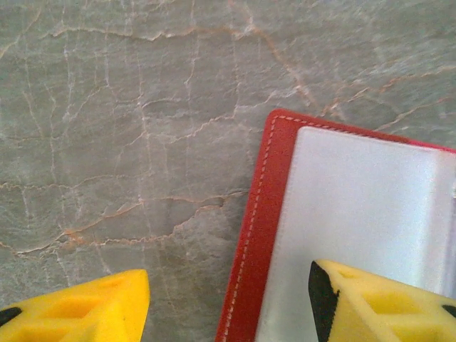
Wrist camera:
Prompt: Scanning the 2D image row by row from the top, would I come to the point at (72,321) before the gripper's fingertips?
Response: no

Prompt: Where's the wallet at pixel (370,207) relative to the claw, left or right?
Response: right

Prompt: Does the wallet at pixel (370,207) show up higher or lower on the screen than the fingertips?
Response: higher

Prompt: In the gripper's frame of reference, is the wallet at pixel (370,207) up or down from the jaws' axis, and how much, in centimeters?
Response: up 1.2

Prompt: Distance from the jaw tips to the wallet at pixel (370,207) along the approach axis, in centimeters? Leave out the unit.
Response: 2.3

